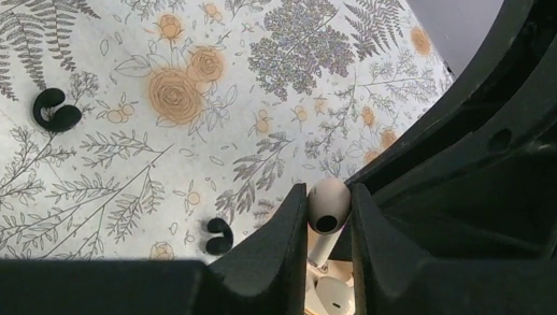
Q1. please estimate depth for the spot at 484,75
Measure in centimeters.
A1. 15.3cm

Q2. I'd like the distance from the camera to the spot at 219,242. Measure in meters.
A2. 0.338m

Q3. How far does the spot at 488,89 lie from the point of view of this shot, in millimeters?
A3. 154mm

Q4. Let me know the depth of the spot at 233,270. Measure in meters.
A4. 0.080m

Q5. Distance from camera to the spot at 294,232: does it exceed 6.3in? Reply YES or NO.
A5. NO

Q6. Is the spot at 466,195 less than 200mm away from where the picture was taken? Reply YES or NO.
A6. YES

